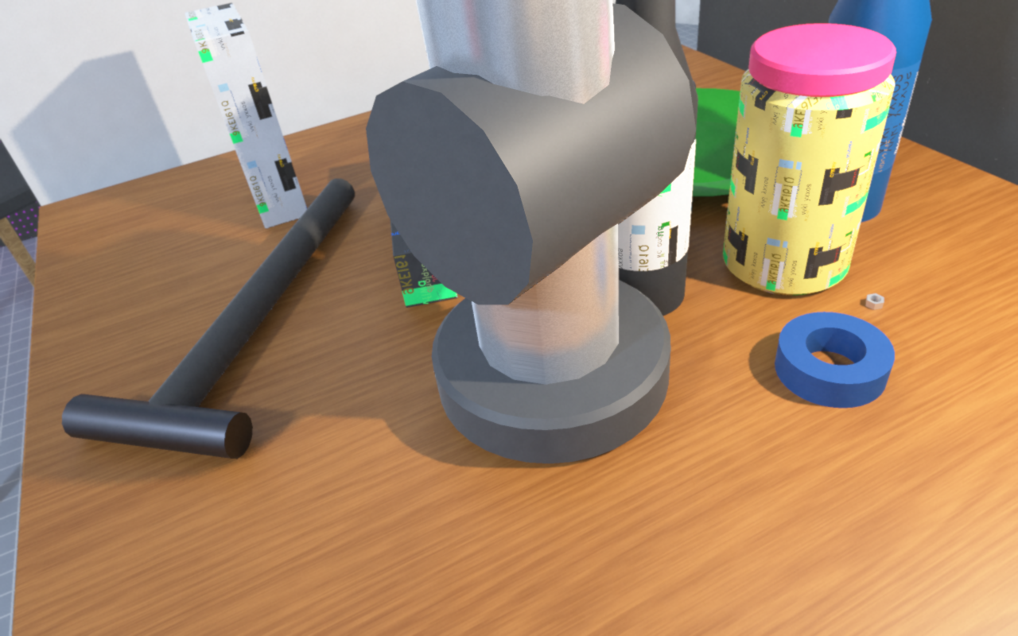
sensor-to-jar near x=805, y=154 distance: 402 mm
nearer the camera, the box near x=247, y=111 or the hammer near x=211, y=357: The hammer
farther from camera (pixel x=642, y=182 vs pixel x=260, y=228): Pixel x=260, y=228
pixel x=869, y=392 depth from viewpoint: 388 mm
